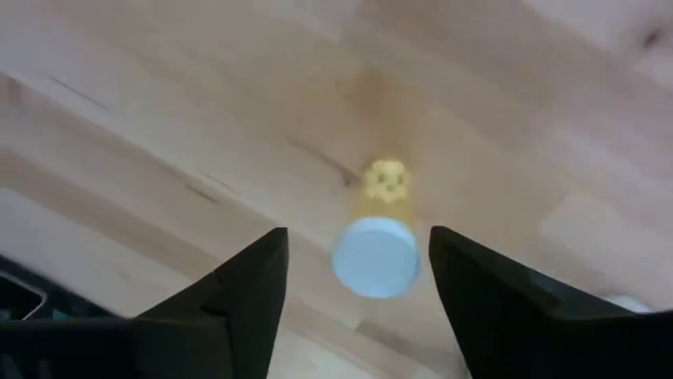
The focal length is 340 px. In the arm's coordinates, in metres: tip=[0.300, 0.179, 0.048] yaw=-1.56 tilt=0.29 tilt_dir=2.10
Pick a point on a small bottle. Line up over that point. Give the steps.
Small bottle: pixel (375, 256)
Going straight down, the gripper lands at: (366, 244)
Offset right in the image ≈ 0.004 m
Offset up in the image ≈ 0.008 m (measured parallel to the ground, though from here the point appears below the landing spot)
Image right, in the arm's axes = (cos(yaw), sin(yaw)) = (cos(-1.56), sin(-1.56)) = (0.011, -1.000)
Image up, in the arm's axes = (-sin(yaw), cos(yaw)) = (1.000, 0.011)
Move = offset right × image right + offset up × image up = 0.004 × (0.011, -1.000) + 0.008 × (1.000, 0.011) = (0.008, -0.004) m
Goal = tip + move = (0.300, 0.179) + (0.008, -0.004) = (0.308, 0.175) m
Length of the move = √(0.008² + (-0.004)²) = 0.009 m
Lined up already (within 0.02 m)? 0.009 < 0.02, so yes
